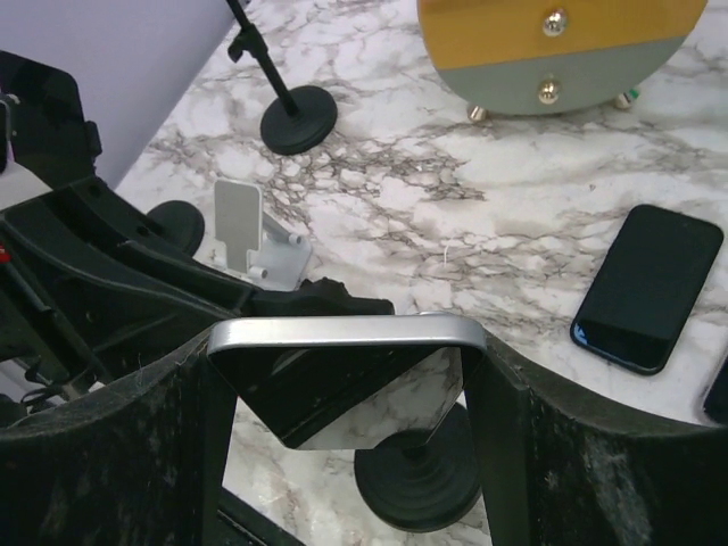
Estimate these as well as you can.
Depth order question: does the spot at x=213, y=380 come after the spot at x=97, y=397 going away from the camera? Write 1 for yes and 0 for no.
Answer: 1
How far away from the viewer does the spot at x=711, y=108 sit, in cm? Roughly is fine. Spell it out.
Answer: Forty-four centimetres.
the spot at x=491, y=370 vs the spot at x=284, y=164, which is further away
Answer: The spot at x=284, y=164.
